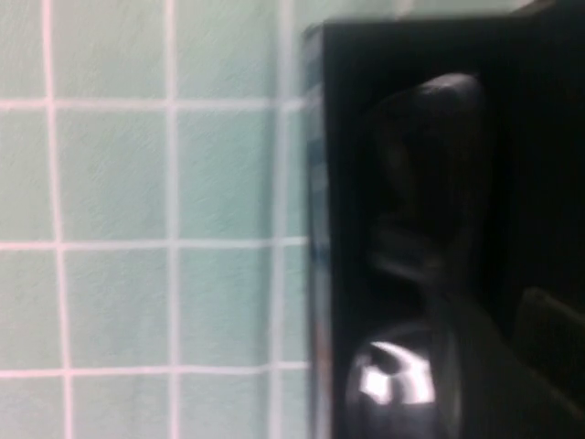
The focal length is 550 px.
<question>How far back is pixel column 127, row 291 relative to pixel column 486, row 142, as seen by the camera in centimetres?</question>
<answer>3.5 centimetres behind.</answer>
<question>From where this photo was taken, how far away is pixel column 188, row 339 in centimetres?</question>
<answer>I'd say 20.5 centimetres.</answer>
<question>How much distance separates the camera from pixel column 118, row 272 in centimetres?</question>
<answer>That's 19.9 centimetres.</answer>
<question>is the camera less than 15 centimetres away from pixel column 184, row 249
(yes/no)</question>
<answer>No.</answer>
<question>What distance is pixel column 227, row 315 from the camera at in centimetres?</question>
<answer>That's 20.4 centimetres.</answer>
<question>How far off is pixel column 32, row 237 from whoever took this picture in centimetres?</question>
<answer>Around 19.5 centimetres.</answer>
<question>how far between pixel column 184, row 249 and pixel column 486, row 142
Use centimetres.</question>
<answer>Somewhere around 10.7 centimetres.</answer>
